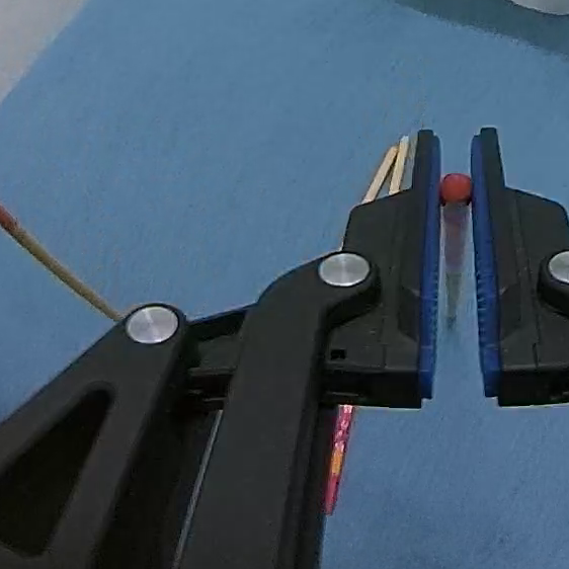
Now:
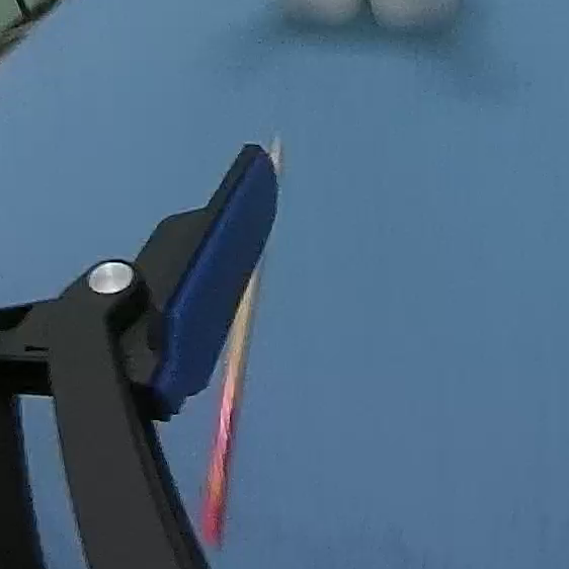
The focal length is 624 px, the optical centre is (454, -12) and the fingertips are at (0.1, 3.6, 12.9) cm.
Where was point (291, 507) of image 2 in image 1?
[404, 478]
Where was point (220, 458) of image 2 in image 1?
[342, 431]
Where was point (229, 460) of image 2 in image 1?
[349, 433]
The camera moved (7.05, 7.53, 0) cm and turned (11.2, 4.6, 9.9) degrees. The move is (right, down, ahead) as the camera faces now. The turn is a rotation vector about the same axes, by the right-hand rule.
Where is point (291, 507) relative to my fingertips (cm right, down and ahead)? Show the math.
In image 1: (404, 478)
Lens distortion: too large to triangulate
Depth by eye ≈ 18.8 cm
Right of the camera ≈ -6.9 cm
Down from the camera ≈ 22.0 cm
From the fingertips = (right, down, depth) - fingertips = (-6.9, 22.0, 18.8) - (0.1, 3.6, 12.9) = (-7.0, 18.4, 5.9) cm
Is that point where the fingertips would close? no
